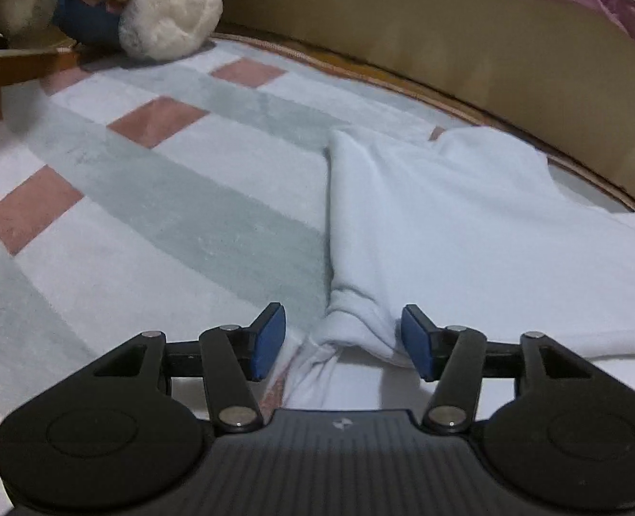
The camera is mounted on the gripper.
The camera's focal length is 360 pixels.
> Is point [325, 255] more distant from the camera than 30 cm? Reply YES or NO.
NO
> So how much further back is point [456, 54] than point [467, 338], then in cm? Round it.
26 cm
> How far are the pale blue shirt near [456, 230] and point [151, 40] from each other in cm? Round it.
37 cm
